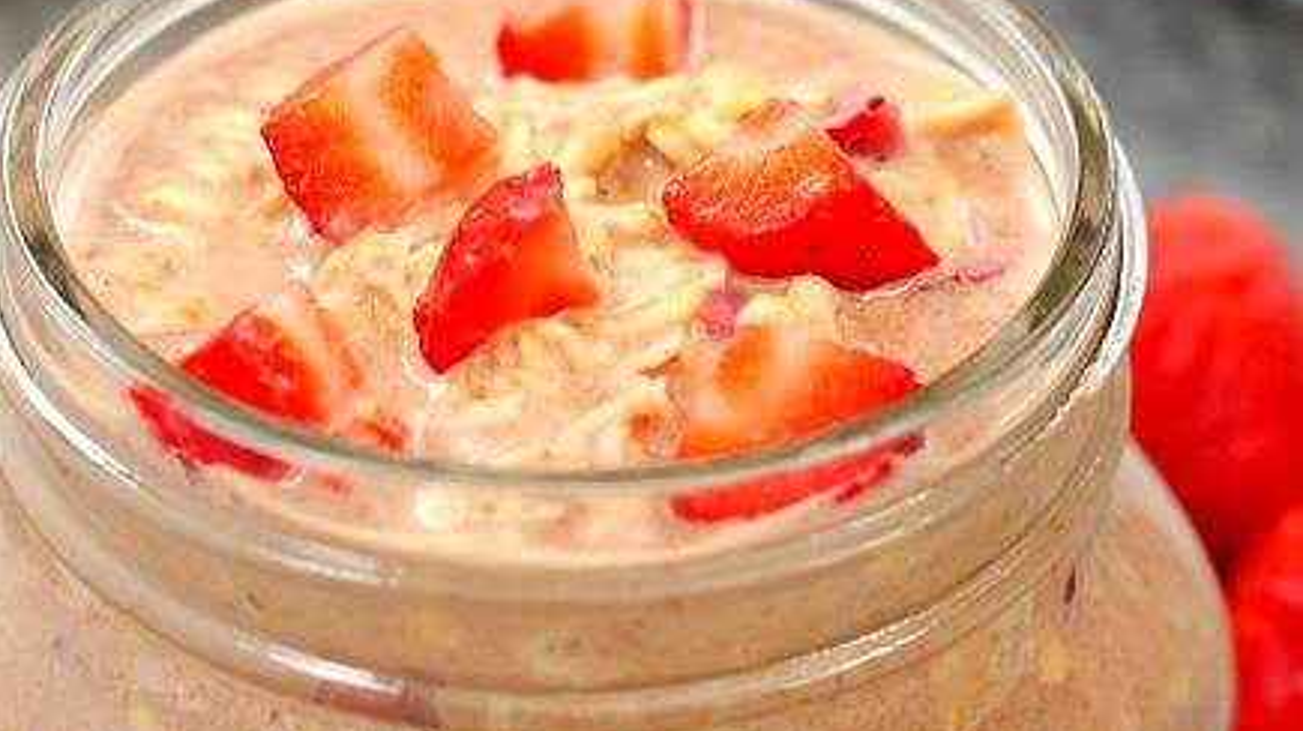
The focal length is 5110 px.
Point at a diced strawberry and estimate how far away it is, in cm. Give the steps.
Position in the image: (792, 205)
Endpoints: (684, 166), (936, 262)
Size in the image = √((936 - 684)² + (262 - 166)²) = 270 px
Actual size ≈ 1.8 cm
Distance from the camera = focal length · actual size / size in the image = 5110 · 1.8 / 270 = 34.1 cm
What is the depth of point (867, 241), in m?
0.342
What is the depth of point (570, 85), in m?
0.367
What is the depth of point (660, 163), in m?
0.356
